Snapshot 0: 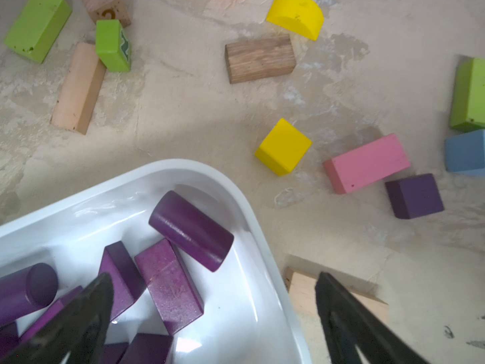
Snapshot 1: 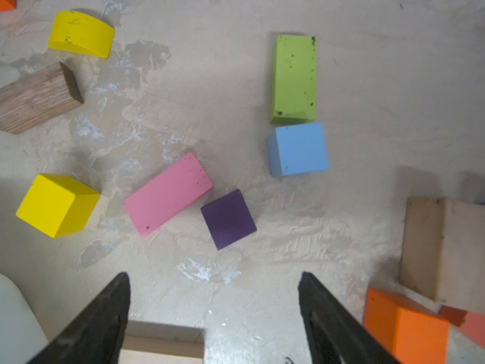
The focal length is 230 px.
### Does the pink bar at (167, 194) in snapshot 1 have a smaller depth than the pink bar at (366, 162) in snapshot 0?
Yes

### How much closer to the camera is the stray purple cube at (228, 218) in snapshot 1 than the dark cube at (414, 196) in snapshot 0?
2.8 centimeters

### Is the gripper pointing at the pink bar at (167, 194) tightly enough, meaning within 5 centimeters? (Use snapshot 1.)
Yes

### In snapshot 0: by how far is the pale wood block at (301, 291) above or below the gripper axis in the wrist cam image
7.2 centimeters down

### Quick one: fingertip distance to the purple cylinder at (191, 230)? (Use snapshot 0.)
7.3 centimeters

